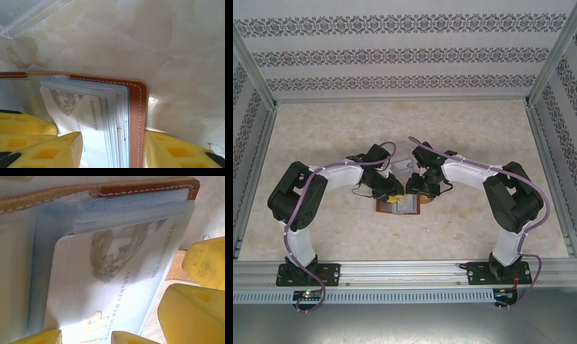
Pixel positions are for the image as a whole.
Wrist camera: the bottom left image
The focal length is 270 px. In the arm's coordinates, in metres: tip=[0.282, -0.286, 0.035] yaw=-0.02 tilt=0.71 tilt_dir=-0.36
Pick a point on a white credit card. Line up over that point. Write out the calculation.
White credit card: pixel (102, 276)
Spot straight below the gripper: (75, 330)
Error right in the image ≈ 0.012 m
Error up in the image ≈ 0.021 m
Image right, in the arm's axes = (cos(yaw), sin(yaw)) = (cos(-0.02), sin(-0.02)) = (1.000, -0.020)
Image up, in the arm's axes = (-sin(yaw), cos(yaw)) = (0.020, 1.000)
Move = error right × image right + error up × image up = 0.012 × (1.000, -0.020) + 0.021 × (0.020, 1.000) = (0.012, 0.021) m
Target = tip + move = (0.282, -0.286) + (0.012, 0.021) = (0.294, -0.265) m
Distance to move = √(0.012² + 0.021²) = 0.024 m
Lined up before moving (within 0.02 m)? 0.024 ≥ 0.02, so no
